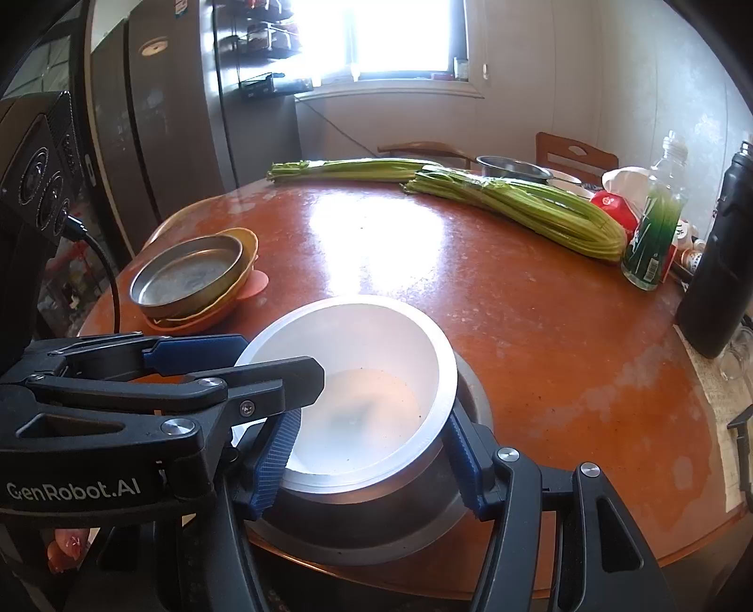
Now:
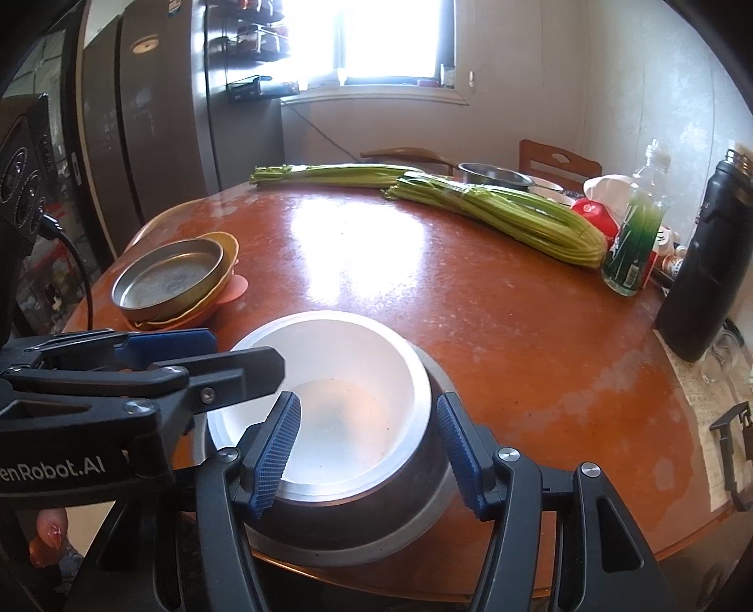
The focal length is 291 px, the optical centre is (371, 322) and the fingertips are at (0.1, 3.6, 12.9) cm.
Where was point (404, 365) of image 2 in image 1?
[434, 352]
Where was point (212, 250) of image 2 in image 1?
[231, 246]
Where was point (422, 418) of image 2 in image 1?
[444, 409]
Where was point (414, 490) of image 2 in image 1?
[438, 487]
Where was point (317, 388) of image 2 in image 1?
[344, 379]
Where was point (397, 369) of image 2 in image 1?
[428, 355]
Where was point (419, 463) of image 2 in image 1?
[443, 460]
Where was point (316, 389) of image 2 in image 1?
[342, 380]
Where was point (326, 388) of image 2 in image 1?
[353, 378]
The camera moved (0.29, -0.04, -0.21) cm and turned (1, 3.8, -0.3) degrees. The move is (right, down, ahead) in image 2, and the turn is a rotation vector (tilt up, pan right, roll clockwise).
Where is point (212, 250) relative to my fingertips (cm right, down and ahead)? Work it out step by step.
Same point in image 1: (231, 246)
Lens distortion: too large to triangulate
Depth: about 28.8 cm
Right of the camera: about -18.1 cm
Down from the camera: about -8.2 cm
Offset = (right, down, depth) - fingertips = (-18.1, -8.2, 28.8) - (0.1, 3.6, 12.9) = (-18.2, -11.8, 15.9) cm
Is that point where the fingertips would close? no
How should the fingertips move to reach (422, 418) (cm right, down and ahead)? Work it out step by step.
Same point in image 1: (444, 409)
Lens distortion: small
Corrected for the turn = (444, 409) rotated by (-1, -3.8, 0.3) degrees = (424, 414)
Disparity in y = 414 - 418 = -4 px, too small to triangulate
Depth: about 11.9 cm
Right of the camera: about 2.2 cm
Down from the camera: about 4.1 cm
Offset = (right, down, depth) - fingertips = (2.2, 4.1, 11.9) - (0.1, 3.6, 12.9) = (2.1, 0.5, -1.0) cm
Is that point where the fingertips would close? maybe
